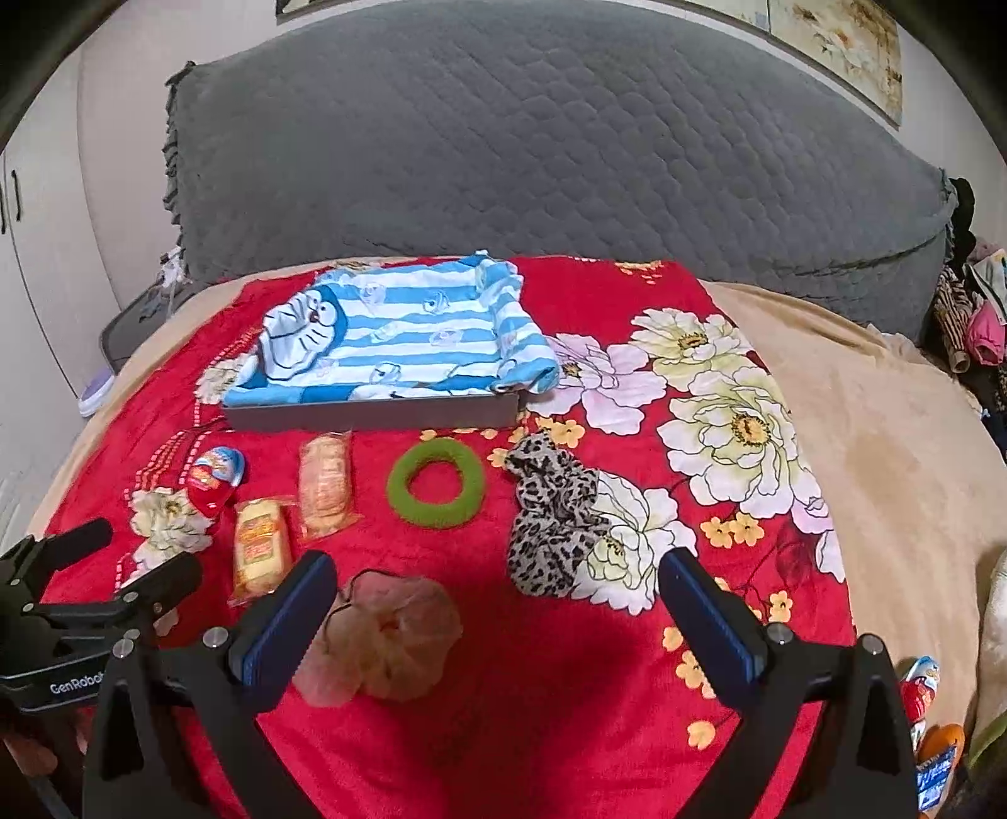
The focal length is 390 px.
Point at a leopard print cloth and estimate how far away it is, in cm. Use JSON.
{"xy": [554, 533], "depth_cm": 23.5}
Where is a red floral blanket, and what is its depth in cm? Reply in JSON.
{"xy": [574, 704], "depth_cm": 17.8}
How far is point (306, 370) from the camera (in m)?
0.408
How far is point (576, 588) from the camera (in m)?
0.228
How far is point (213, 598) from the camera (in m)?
0.216
